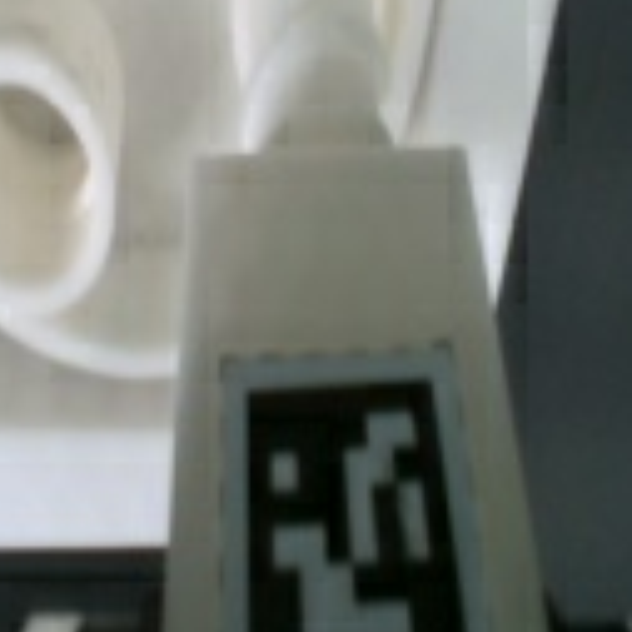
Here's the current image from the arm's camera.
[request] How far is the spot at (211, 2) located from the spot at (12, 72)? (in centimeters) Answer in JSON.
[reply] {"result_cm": 3.9}
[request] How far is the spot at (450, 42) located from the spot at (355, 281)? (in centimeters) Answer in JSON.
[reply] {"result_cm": 6.3}
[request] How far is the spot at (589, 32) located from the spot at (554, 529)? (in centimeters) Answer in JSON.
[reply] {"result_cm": 9.5}
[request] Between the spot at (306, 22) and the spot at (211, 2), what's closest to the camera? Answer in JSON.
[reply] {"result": "spot at (306, 22)"}
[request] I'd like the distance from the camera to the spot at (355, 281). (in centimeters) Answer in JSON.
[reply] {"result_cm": 8.4}
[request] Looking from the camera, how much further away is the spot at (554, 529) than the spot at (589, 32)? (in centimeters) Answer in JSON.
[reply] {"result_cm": 6.3}
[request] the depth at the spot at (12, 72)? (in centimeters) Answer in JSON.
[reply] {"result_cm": 12.7}
